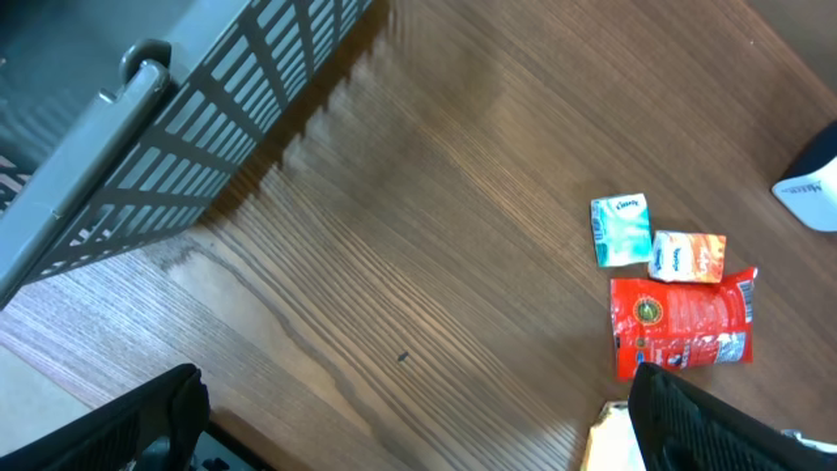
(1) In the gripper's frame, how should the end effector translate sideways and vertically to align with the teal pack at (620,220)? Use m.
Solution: In the gripper's frame, pointing the fingers straight at the teal pack at (620,220) calls for a shift of 0.208 meters to the right and 0.105 meters down.
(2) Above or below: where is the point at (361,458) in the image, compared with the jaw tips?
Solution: The point at (361,458) appears below the jaw tips in the image.
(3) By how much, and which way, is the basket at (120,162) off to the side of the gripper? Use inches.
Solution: 5.3 inches to the left or so.
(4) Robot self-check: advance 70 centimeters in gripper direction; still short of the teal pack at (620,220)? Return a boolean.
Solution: False
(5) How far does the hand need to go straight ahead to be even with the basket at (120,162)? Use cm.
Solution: Around 11.5 centimeters forward.
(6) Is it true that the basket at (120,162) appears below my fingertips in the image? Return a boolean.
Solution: False.
